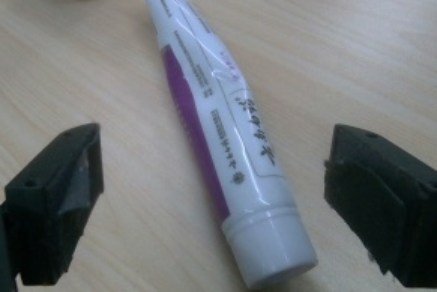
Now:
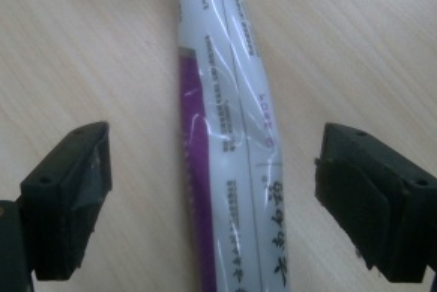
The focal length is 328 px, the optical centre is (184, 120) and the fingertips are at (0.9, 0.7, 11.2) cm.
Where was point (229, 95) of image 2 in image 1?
[198, 60]
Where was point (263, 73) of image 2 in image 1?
[220, 41]
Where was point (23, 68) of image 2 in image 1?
[52, 100]
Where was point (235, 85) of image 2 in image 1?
[199, 51]
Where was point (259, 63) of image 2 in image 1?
[215, 37]
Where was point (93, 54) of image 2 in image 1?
[102, 79]
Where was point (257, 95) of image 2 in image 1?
[217, 53]
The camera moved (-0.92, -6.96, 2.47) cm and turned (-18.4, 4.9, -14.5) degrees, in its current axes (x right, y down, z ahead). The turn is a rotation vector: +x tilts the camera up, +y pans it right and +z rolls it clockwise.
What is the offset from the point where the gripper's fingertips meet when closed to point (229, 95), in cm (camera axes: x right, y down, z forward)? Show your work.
Same point in image 1: (198, 60)
Lens distortion: small
With the camera's turn undone = (198, 60) rotated by (18.4, -4.9, 14.5) degrees = (201, -56)
Shift in y = -56 − 95 = -151 px
Pixels from centre = -56 − 120 = -176 px
Depth = (focal length × move down − pixels from centre × move ahead) ÷ shift = (328 × (-6.96) − (-176) × 2.47) ÷ (-151) = (-2282.88 − (-434.72)) ÷ (-151) = -1848.16 ÷ (-151) = 12.2 cm
Right of the camera = (x − centre x) × depth ÷ focal length = (229 − 184) × 12.2 ÷ 328 = 1.7 cm
Down from the camera = (y − centre y) × depth ÷ focal length = (95 − 120) × 12.2 ÷ 328 = -0.9 cm
Offset = (right, down, depth) − fingertips = (1.7, -0.9, 12.2) − (0.9, 0.7, 11.2) = (0.8, -1.6, 1.0) cm
Is that point where the fingertips would close? maybe
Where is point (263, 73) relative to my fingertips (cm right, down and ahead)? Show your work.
Same point in image 1: (220, 41)
Lens distortion: small
With the camera's turn undone = (220, 41) rotated by (18.4, -4.9, 14.5) degrees = (230, -72)
Shift in y = -72 − 73 = -145 px
Pixels from centre = -72 − 120 = -192 px
Depth = (focal length × move down − pixels from centre × move ahead) ÷ shift = (328 × (-6.96) − (-192) × 2.47) ÷ (-145) = (-2282.88 − (-474.24)) ÷ (-145) = -1808.64 ÷ (-145) = 12.5 cm
Right of the camera = (x − centre x) × depth ÷ focal length = (263 − 184) × 12.5 ÷ 328 = 3.0 cm
Down from the camera = (y − centre y) × depth ÷ focal length = (73 − 120) × 12.5 ÷ 328 = -1.8 cm
Offset = (right, down, depth) − fingertips = (3.0, -1.8, 12.5) − (0.9, 0.7, 11.2) = (2.1, -2.5, 1.3) cm
Is that point where the fingertips would close? no
